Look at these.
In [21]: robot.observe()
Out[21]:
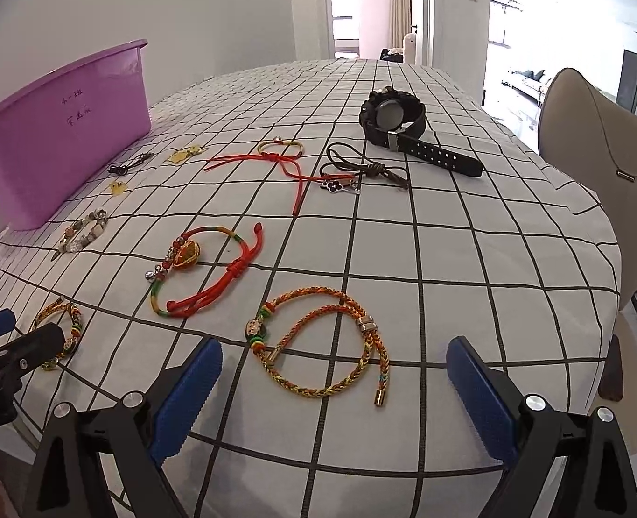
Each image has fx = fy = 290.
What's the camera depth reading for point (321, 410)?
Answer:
Seen from the camera, point (321, 410) lies at a depth of 4.0 in.
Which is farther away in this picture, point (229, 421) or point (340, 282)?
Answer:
Of point (229, 421) and point (340, 282), the one farther from the camera is point (340, 282).
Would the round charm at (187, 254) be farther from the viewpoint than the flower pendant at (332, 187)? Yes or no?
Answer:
no
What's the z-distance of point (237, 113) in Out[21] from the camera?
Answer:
From the lens, point (237, 113) in Out[21] is about 16.0 in away.
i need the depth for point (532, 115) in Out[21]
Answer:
The range from the camera to point (532, 115) in Out[21] is 128.3 in.
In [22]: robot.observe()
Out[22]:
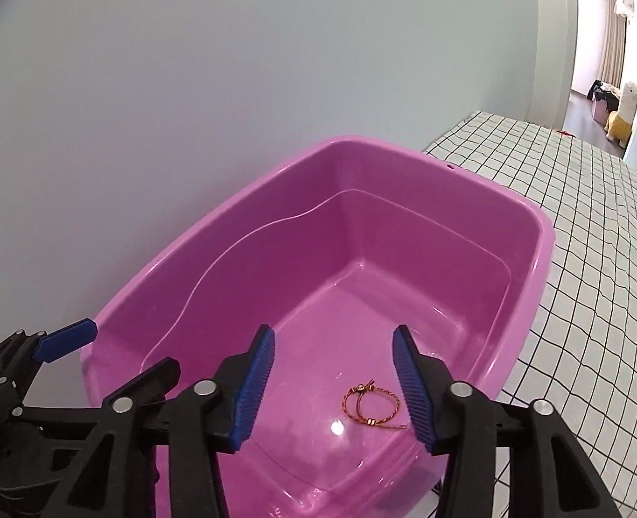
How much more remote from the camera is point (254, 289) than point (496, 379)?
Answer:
In this image, point (254, 289) is behind point (496, 379) by roughly 7.8 in.
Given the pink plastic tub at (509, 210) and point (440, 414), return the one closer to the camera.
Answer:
Of the pink plastic tub at (509, 210) and point (440, 414), the camera is closer to point (440, 414).
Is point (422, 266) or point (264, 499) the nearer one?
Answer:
Comparing how far point (422, 266) and point (264, 499) are from the camera, the nearer is point (264, 499).
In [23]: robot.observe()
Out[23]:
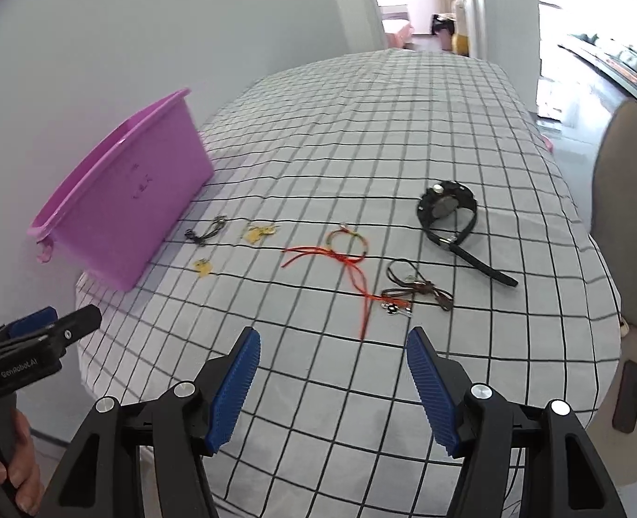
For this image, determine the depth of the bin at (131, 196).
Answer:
From the lens, the bin at (131, 196) is about 14.2 in away.
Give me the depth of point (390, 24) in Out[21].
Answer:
The depth of point (390, 24) in Out[21] is 163.8 in.
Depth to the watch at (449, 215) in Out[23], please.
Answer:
The camera is separated from the watch at (449, 215) in Out[23] by 12.3 in.
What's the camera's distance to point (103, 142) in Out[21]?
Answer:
Looking through the camera, point (103, 142) in Out[21] is about 13.1 in away.
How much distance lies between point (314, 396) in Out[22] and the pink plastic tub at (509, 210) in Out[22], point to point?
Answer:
The straight-line distance between point (314, 396) in Out[22] and the pink plastic tub at (509, 210) in Out[22] is 11.0 in.
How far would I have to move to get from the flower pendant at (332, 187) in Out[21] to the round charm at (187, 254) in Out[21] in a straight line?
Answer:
A string stretched from the flower pendant at (332, 187) in Out[21] to the round charm at (187, 254) in Out[21] would measure 4.5 in.
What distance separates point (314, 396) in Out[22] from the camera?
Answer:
From the look of it, point (314, 396) in Out[22] is 11.9 in from the camera.
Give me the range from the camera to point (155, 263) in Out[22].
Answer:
Relative to the camera, point (155, 263) in Out[22] sits at a depth of 8.9 in.
